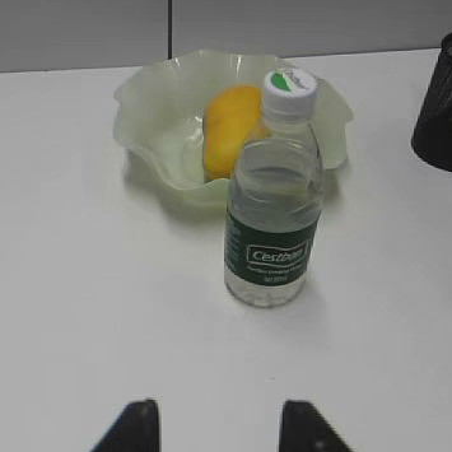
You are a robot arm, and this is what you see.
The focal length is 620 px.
> Does the bottle near (275, 186) measure wider than 3.8 cm across?
Yes.
> How much distance separates the camera from the bottle near (275, 186) in cm?
39.0 cm.
